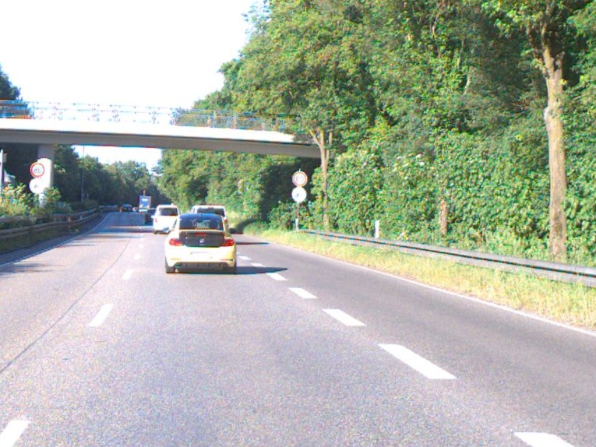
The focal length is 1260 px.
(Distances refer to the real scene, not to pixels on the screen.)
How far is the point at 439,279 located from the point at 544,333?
11387mm

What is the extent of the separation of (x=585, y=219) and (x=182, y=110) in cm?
4836

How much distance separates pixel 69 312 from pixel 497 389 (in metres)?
9.65

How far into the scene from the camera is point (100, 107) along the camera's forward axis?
73856 millimetres

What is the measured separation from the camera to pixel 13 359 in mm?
13370

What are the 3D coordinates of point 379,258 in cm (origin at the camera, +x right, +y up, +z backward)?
(236, -98, -3712)

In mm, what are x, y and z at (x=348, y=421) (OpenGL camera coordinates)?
(381, -1441, -9656)

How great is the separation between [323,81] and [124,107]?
1197 cm

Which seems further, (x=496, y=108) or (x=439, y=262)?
(x=496, y=108)

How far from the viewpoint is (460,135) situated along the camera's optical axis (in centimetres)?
4100

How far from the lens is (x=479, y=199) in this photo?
1481 inches

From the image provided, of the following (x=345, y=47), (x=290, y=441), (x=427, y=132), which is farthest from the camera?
(x=345, y=47)

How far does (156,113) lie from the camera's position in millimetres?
74455

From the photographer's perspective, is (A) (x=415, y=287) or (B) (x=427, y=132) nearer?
(A) (x=415, y=287)

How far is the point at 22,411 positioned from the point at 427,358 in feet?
18.3

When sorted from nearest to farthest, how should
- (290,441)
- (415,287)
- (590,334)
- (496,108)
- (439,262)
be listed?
(290,441) < (590,334) < (415,287) < (439,262) < (496,108)

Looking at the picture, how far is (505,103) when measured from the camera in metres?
36.1

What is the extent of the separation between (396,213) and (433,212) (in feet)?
23.8

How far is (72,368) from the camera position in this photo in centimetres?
1262

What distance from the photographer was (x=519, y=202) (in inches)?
1268

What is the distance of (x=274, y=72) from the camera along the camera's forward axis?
63833 millimetres

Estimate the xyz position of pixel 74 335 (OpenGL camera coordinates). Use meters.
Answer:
(-2.88, -1.37, -16.06)

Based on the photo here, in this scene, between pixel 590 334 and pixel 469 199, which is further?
pixel 469 199
